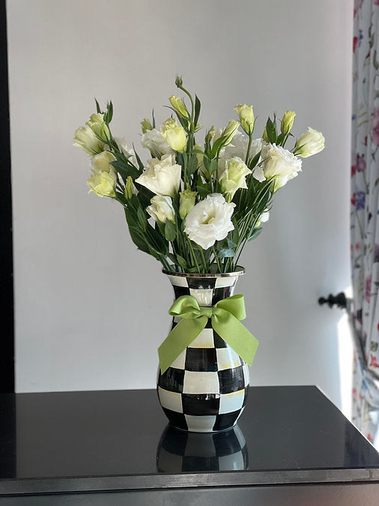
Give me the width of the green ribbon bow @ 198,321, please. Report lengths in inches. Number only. 5.2
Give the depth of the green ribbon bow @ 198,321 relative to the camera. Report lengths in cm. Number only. 130.5
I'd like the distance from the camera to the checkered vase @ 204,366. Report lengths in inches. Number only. 51.4
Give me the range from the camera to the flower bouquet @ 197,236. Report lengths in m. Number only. 1.206
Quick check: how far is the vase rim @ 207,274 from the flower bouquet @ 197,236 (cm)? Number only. 11.3
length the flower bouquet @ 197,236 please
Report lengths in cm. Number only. 53.1
